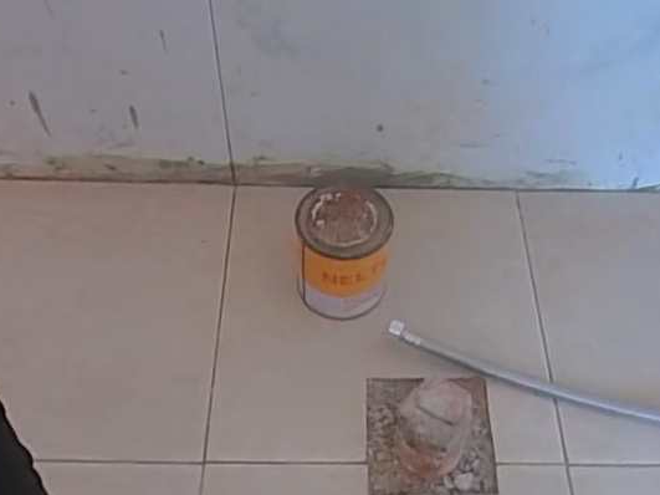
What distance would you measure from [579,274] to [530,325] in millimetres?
75

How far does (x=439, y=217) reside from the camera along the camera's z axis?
692 millimetres

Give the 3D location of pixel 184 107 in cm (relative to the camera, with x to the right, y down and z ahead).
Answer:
(-13.0, -12.5, 65.4)

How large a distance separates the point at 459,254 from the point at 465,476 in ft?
0.653

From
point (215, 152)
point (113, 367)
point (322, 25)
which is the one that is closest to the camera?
point (322, 25)

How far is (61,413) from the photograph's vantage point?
23.66 inches

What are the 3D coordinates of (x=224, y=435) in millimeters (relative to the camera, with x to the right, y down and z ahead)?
(-86, 153, 597)

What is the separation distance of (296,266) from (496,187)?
215mm

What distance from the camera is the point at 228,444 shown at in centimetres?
59.2

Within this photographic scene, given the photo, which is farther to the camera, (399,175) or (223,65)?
(399,175)

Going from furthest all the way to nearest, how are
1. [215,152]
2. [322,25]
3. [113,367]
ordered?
1. [215,152]
2. [113,367]
3. [322,25]

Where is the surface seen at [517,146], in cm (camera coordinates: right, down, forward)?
(17.4, -9.4, 67.4)

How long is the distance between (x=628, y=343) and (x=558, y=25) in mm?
274

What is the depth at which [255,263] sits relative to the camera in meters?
0.678

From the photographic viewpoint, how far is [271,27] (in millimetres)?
577

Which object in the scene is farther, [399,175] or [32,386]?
[399,175]

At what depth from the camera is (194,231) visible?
693 millimetres

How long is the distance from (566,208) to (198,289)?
1.178 ft

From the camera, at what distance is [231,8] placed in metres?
0.562

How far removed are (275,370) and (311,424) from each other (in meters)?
0.059

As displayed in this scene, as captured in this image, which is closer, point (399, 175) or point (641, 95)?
point (641, 95)

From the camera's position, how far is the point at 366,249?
22.87 inches

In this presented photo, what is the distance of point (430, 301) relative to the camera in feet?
2.132
